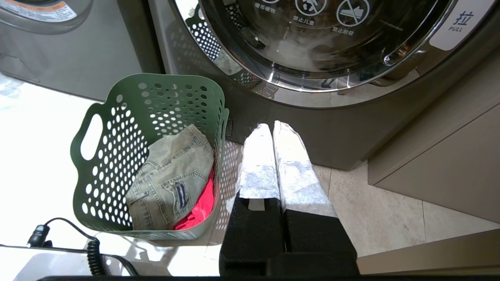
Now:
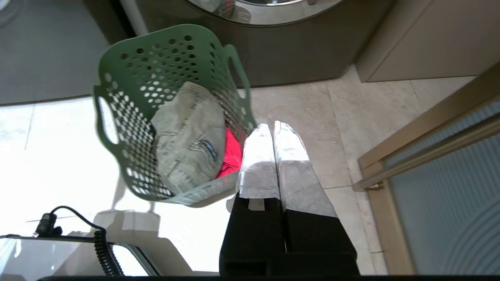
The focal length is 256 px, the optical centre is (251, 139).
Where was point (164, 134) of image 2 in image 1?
[150, 163]
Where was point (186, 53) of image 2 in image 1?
[199, 100]
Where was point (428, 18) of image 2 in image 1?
[444, 150]
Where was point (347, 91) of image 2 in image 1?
[349, 187]
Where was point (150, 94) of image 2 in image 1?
[158, 123]
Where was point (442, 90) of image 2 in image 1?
[456, 226]
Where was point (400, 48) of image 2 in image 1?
[412, 167]
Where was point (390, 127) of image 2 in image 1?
[382, 242]
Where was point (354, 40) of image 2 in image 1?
[365, 142]
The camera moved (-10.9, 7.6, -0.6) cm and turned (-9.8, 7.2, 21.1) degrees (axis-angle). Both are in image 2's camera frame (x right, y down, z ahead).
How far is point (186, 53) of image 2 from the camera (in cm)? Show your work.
Same point in image 1: (199, 100)
Lens distortion: small
With the camera's turn undone = (199, 100) rotated by (9.8, -7.2, -21.1) degrees = (143, 82)
Shift in x = 143 − 186 = -43 px
Pixels from centre = 143 − 251 = -108 px
Depth = (focal length × move right − pixels from centre × move ahead) ÷ shift = (256 × (-10.9) − (-108) × (-0.6)) ÷ (-43) = (-2790.4 − 64.8) ÷ (-43) = -2855.2 ÷ (-43) = 66.4 cm
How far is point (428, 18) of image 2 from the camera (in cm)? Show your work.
Same point in image 1: (444, 150)
Lens distortion: small
With the camera's turn undone = (444, 150) rotated by (9.8, -7.2, -21.1) degrees = (387, 47)
Shift in x = 387 − 428 = -41 px
Pixels from centre = 387 − 251 = 136 px
Depth = (focal length × move right − pixels from centre × move ahead) ÷ shift = (256 × (-10.9) − 136 × (-0.6)) ÷ (-41) = (-2790.4 − (-81.6)) ÷ (-41) = -2708.8 ÷ (-41) = 66.1 cm
